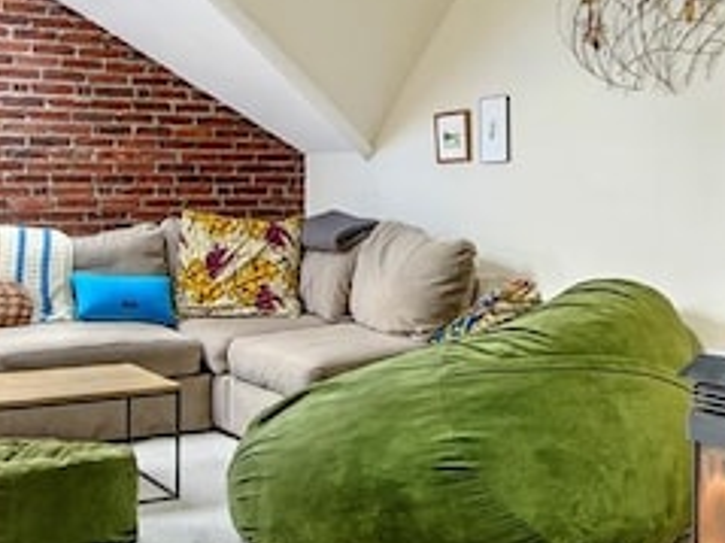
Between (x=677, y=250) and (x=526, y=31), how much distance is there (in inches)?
50.8

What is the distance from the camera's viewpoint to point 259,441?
11.6ft

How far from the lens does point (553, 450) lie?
3.05 meters

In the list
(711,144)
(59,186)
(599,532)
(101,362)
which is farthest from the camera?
(59,186)

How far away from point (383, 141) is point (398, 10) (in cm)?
85

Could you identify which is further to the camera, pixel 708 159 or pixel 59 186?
pixel 59 186

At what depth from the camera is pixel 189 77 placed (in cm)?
633

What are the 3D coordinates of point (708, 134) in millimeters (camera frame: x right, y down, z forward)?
(1118, -441, 3704)

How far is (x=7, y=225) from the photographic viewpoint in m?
6.08

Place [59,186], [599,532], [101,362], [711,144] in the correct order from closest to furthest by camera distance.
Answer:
[599,532]
[711,144]
[101,362]
[59,186]

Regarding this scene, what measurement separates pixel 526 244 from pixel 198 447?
5.09ft

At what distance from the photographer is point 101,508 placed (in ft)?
11.7

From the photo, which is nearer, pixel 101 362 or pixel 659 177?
pixel 659 177

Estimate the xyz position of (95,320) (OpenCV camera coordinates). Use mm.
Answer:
(-1155, 203, 5583)

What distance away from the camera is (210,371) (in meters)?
5.31

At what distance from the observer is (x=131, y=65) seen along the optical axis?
6377 millimetres

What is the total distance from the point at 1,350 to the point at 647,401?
8.96 feet

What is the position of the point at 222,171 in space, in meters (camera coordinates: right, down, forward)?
(-0.73, -0.55, 6.60)

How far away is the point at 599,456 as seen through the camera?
3.07 metres

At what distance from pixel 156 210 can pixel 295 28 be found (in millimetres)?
1705

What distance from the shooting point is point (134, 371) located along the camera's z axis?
4.46 meters

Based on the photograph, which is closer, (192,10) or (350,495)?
(350,495)

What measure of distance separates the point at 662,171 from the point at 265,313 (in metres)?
2.45
